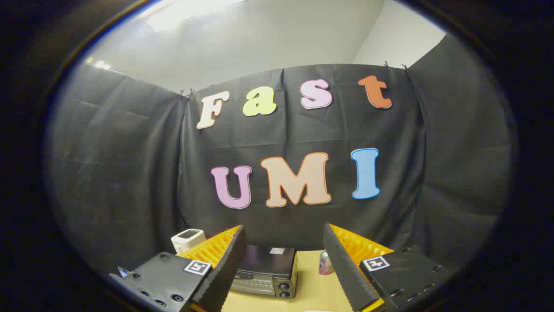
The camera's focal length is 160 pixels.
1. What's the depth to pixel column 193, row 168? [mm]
around 1060 millimetres
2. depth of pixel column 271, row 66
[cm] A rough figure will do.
around 158 centimetres
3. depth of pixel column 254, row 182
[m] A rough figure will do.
around 0.90 metres
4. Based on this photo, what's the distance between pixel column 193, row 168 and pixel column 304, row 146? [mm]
around 819 millimetres
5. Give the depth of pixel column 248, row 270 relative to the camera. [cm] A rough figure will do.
around 38 centimetres
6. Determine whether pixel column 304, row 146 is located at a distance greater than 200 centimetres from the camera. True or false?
false
